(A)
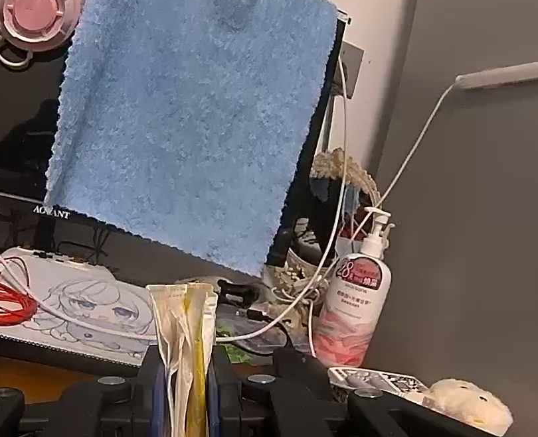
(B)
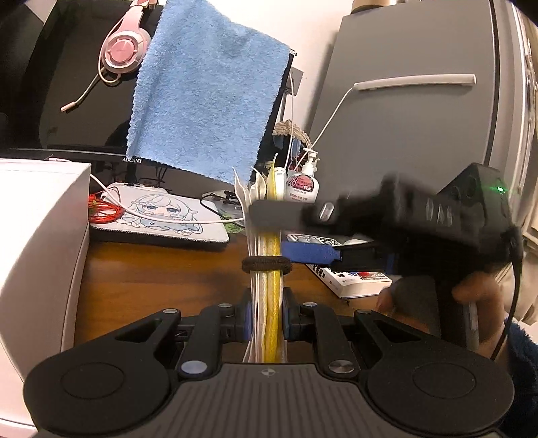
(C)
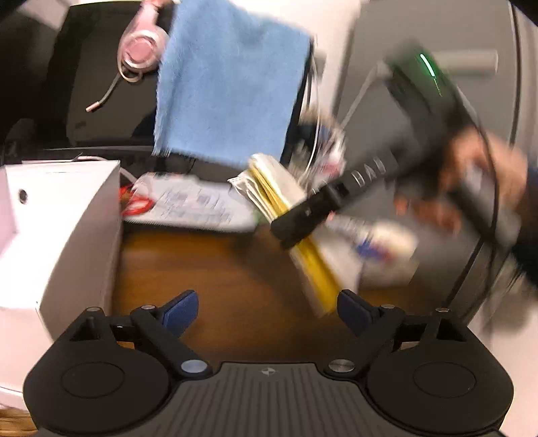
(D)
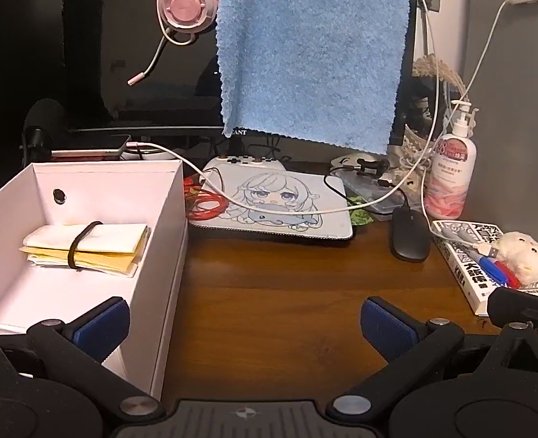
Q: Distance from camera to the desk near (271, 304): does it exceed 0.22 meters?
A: yes
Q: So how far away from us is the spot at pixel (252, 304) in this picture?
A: 0.369 meters
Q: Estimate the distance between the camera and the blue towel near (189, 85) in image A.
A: 0.531 meters
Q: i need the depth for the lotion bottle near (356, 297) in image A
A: 0.559 meters
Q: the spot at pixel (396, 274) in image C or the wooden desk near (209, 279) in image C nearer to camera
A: the wooden desk near (209, 279) in image C
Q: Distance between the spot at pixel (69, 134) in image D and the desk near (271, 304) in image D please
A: 0.437 meters
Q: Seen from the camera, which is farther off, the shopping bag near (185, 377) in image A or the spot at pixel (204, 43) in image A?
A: the spot at pixel (204, 43) in image A
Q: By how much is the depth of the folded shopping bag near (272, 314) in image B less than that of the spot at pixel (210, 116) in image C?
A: 0.345 meters
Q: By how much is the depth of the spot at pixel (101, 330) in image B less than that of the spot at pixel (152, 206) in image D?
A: 0.260 meters
